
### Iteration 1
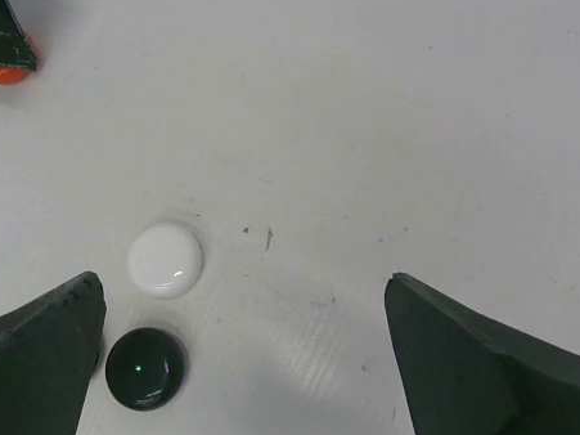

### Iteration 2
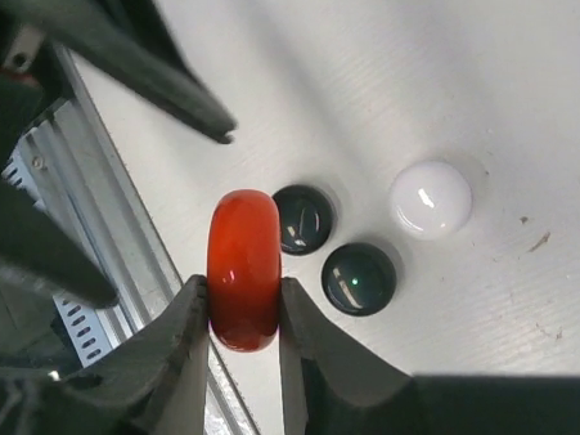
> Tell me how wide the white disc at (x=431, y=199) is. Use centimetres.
Roughly 4.8 cm.
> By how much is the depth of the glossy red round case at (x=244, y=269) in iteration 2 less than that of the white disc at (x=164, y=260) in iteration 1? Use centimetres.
18.6 cm.
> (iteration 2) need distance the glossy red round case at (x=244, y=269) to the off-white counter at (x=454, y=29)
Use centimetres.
Roughly 26.1 cm.
